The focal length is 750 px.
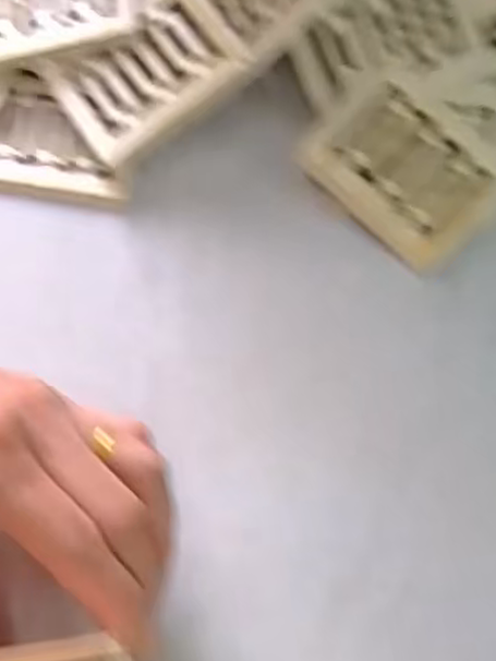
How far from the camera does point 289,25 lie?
1.142ft

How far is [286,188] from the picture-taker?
13.79 inches

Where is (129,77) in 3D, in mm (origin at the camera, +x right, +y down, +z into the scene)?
(-54, -114, 354)

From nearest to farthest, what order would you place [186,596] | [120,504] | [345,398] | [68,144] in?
[120,504] → [186,596] → [345,398] → [68,144]

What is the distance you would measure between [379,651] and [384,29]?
0.275 metres

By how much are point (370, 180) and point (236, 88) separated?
7.4 centimetres

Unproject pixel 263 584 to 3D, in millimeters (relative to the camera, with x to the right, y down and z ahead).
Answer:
(6, 99, 287)

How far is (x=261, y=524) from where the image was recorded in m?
0.299

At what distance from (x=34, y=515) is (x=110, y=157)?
18.9cm

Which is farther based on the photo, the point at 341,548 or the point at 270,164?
the point at 270,164

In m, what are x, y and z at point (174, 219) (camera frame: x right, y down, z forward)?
(-0.033, -0.049, 0.346)

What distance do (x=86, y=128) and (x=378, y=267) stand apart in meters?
0.149

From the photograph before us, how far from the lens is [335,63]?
14.35 inches

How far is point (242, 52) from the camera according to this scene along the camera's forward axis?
35.0 centimetres

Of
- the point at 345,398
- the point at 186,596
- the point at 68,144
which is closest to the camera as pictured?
the point at 186,596

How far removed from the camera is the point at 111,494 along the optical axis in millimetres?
229

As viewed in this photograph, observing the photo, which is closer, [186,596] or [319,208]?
[186,596]

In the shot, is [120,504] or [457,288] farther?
[457,288]

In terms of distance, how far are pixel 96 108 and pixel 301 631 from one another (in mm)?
248

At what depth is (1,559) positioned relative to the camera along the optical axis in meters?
0.277

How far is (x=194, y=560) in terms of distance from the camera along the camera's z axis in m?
0.290

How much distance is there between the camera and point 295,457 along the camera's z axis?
314mm

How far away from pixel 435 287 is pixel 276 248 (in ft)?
0.238
